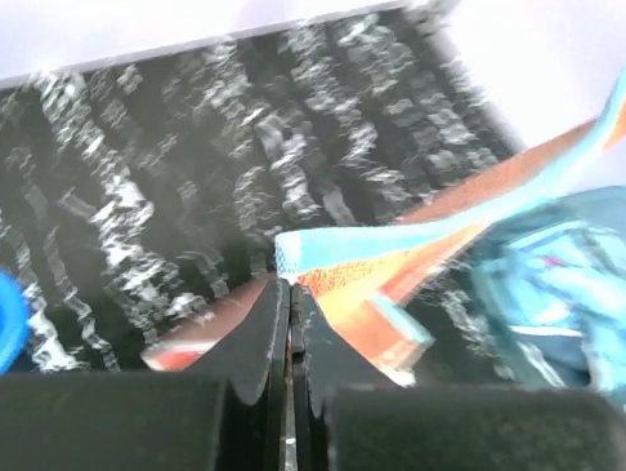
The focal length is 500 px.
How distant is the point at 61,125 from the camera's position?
0.559m

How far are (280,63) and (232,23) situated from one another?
8.4 cm

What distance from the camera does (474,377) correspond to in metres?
0.602

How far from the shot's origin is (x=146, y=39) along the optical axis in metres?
0.612

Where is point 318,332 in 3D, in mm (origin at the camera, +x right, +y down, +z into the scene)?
(1, 19, 102)

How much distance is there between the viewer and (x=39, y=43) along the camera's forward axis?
1.739 feet

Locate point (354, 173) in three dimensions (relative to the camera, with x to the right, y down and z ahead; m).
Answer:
(0.055, -0.082, 0.670)

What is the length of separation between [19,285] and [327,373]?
1.602 feet

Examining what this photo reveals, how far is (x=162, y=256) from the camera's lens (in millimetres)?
536

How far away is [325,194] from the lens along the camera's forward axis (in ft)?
2.104

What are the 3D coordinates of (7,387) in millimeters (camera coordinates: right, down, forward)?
(-21, 10, 34)

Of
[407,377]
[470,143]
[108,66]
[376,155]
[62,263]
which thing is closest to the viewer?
[62,263]

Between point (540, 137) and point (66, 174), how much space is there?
0.712m

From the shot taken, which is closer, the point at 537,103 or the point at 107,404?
the point at 107,404

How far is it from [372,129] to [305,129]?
0.103 meters

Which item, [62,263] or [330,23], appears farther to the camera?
[330,23]

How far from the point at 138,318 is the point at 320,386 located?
1.529 ft

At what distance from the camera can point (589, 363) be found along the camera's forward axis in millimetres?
620

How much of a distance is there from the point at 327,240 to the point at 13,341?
0.963 ft

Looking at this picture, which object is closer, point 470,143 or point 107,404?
point 107,404

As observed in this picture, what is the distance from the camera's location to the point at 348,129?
2.295 ft

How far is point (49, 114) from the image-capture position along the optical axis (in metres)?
0.560

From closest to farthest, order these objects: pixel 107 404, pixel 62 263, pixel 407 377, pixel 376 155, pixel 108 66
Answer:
pixel 107 404
pixel 62 263
pixel 407 377
pixel 108 66
pixel 376 155
